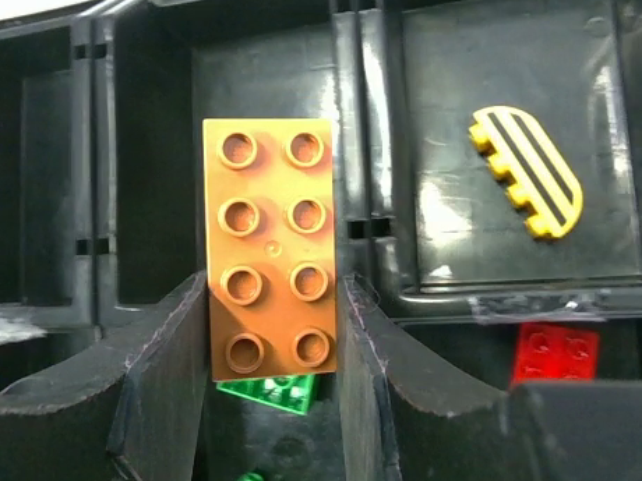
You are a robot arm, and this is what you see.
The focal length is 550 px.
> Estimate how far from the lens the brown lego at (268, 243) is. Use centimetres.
13.2
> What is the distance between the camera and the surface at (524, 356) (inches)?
9.9
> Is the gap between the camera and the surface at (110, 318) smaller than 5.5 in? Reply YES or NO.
NO.
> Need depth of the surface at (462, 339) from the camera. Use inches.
10.6
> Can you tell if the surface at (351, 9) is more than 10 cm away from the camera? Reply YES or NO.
YES.
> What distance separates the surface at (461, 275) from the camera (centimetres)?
27.1
